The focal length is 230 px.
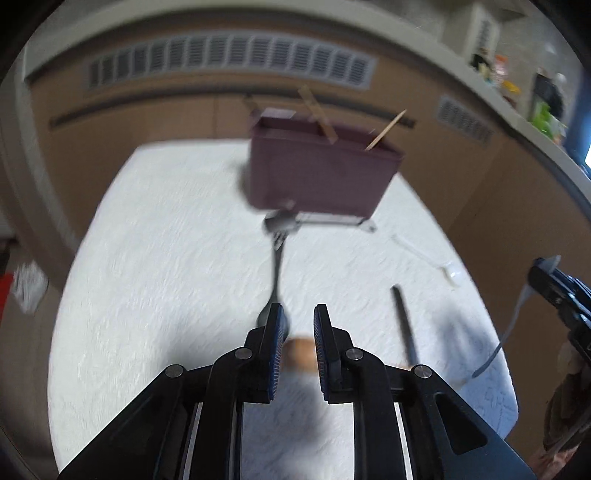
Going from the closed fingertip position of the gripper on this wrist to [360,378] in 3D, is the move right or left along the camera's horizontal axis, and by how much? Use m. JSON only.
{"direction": "right", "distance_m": 0.022}

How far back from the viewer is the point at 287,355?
0.562 ft

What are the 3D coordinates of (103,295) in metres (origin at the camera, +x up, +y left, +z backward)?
(-0.046, 0.189, -0.160)

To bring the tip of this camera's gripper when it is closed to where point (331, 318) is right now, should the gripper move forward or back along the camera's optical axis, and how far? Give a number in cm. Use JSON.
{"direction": "forward", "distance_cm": 7.1}

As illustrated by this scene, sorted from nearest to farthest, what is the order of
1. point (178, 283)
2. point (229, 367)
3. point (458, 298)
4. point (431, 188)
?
point (229, 367), point (178, 283), point (458, 298), point (431, 188)

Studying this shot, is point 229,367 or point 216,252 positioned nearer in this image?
point 229,367

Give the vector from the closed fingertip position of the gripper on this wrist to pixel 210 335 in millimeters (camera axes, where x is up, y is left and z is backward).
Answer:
(-36, 70, -38)

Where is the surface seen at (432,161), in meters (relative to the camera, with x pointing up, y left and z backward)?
(0.237, -0.370, -0.504)

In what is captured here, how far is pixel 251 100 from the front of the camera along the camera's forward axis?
0.343 metres

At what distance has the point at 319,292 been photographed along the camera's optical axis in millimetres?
217

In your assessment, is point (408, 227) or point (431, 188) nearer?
point (408, 227)

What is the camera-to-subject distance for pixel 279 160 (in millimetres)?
210

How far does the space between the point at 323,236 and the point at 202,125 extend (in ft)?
1.031

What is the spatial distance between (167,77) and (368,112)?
39.8 cm

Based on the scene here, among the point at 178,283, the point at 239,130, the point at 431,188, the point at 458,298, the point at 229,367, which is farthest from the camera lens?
the point at 431,188

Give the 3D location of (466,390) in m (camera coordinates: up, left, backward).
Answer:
(-0.156, -0.188, -0.160)

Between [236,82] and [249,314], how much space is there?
0.371 m

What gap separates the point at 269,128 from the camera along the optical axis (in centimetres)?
24.8

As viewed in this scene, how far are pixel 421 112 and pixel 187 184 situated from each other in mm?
502

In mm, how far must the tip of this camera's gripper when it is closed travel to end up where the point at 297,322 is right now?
69

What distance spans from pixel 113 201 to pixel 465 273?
21.18 inches

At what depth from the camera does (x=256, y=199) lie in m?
0.246

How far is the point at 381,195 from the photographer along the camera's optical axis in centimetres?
26.6

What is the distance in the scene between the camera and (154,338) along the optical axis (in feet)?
0.503

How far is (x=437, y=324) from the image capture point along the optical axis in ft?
0.703

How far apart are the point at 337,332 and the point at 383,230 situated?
0.782 ft

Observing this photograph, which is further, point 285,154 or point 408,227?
point 408,227
